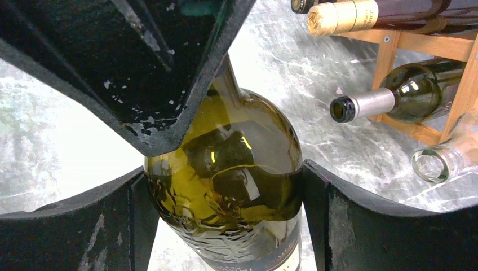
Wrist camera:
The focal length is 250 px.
If a person carried the wine rack at (455,47) to the dark labelled bottle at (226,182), would they be moving it farther from the camera or closer to the camera?
A: farther
B: closer
-> B
Horizontally in the image, which side of the gripper is the wine rack at (455,47) on?
A: left
B: right
-> B
Keeping the dark labelled bottle where it is, which way must the wine rack at (455,47) be moved to reach it, right or left?
A: left
B: right
-> A
From the dark labelled bottle, which vertical direction in the image leads to the wine rack at (455,47)? Pick up or down.
A: down
B: up
-> B
